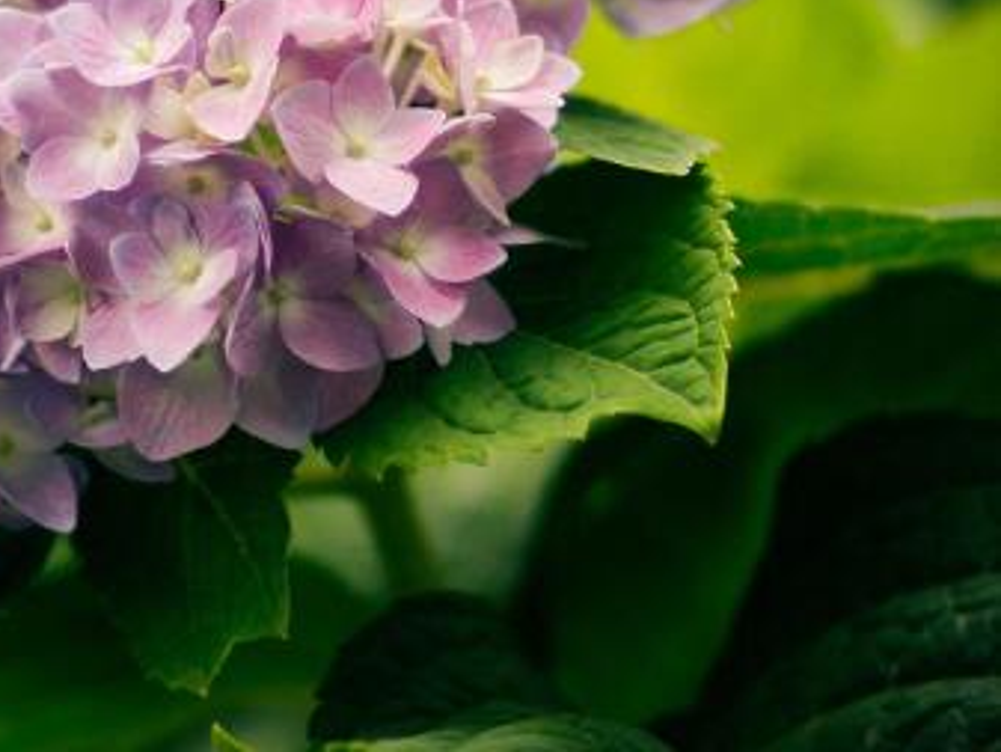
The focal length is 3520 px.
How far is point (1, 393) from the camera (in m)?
0.533
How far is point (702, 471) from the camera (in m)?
0.634
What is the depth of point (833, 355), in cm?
63.4
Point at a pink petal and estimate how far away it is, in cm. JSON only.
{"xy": [176, 408], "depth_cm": 52.2}
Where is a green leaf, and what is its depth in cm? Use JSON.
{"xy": [577, 328], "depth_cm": 53.2}
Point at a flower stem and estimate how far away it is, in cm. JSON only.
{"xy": [399, 533], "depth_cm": 60.8}
